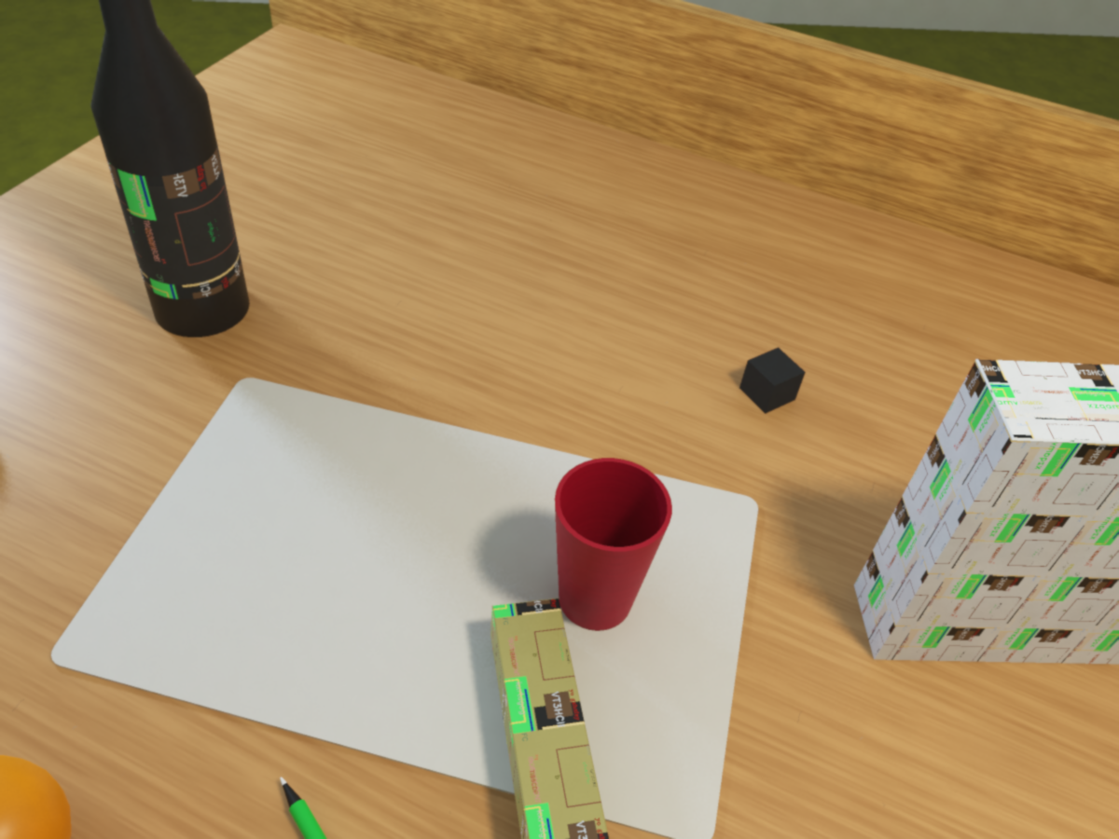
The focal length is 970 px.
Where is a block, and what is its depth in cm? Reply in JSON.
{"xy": [771, 379], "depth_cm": 74.8}
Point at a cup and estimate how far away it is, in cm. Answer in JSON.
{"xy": [607, 518], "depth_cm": 61.5}
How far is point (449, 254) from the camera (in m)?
0.88
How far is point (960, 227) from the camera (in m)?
0.95
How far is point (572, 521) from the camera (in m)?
0.60
